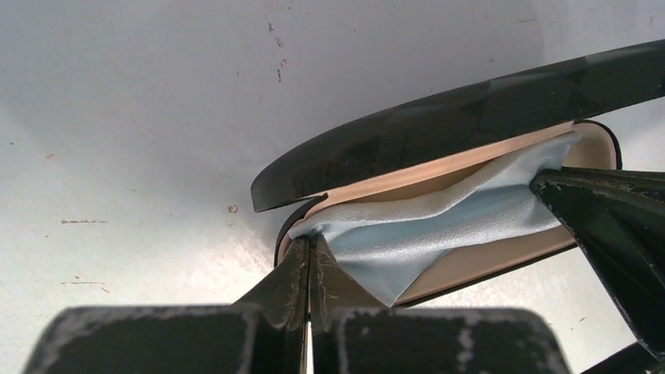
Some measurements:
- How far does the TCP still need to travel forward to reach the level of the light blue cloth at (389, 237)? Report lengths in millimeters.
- 5 mm
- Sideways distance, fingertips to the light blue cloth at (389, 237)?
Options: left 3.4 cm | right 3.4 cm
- right 3.4 cm
